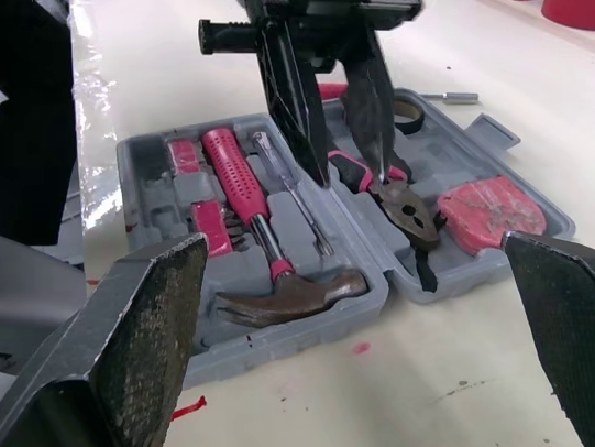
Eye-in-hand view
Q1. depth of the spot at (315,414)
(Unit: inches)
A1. 7.6 inches.

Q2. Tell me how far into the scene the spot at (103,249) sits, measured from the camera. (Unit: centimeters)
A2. 26.7 centimeters.

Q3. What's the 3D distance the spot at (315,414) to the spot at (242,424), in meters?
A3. 0.032 meters.

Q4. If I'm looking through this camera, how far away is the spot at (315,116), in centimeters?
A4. 17.7 centimeters.

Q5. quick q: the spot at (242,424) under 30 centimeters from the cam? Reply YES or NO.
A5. YES.

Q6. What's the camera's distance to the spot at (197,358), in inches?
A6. 7.7 inches.

